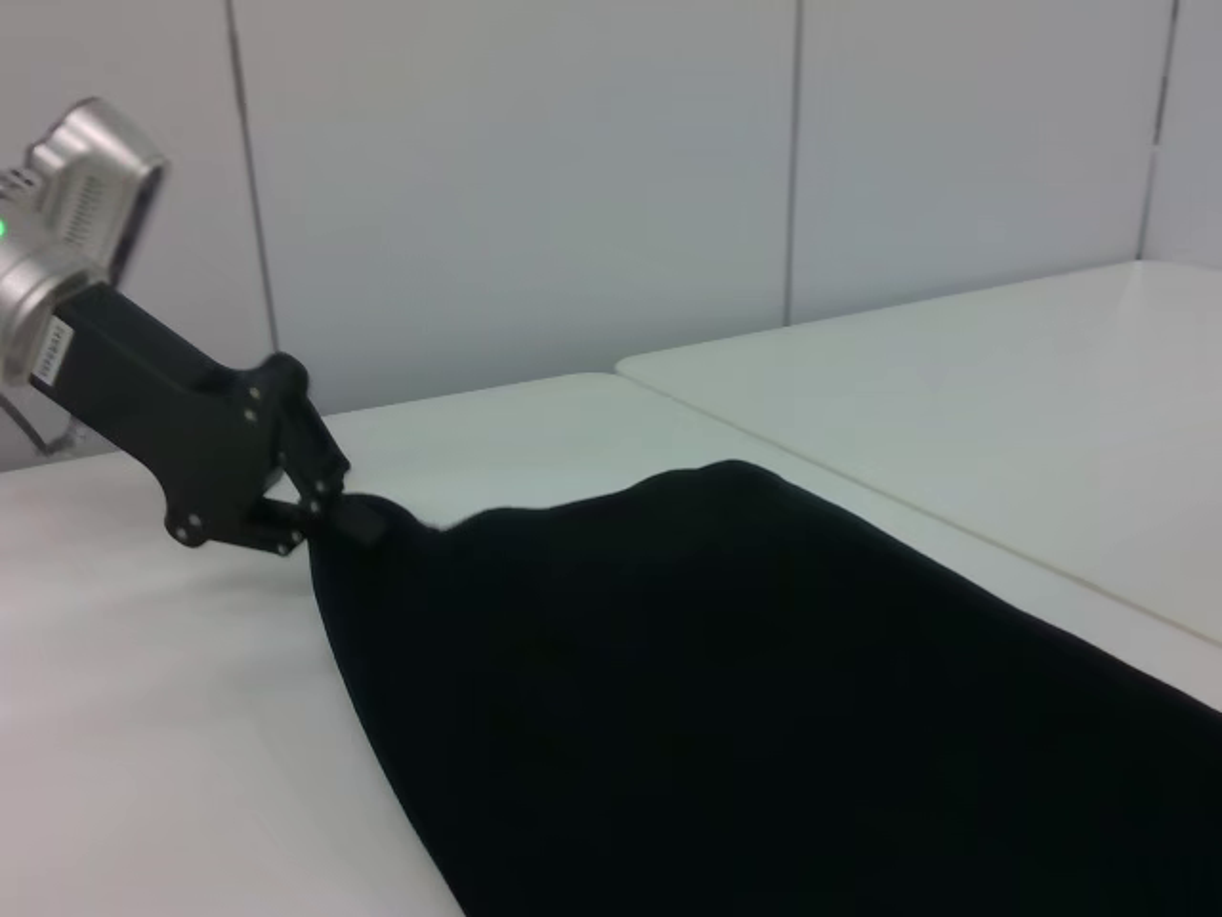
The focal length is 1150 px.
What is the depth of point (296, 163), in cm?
74.8
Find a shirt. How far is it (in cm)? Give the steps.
Location: (764, 709)
Opposite edges: (348, 688), (1175, 688)
Apparent span = 1175 − 348 = 827 px
Physical span ≈ 29.6 cm
Distance from the camera = focal length × physical span / apparent span = 1150 × 29.6 / 827 = 41.2 cm
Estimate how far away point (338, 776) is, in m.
0.392
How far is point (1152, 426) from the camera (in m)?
0.671
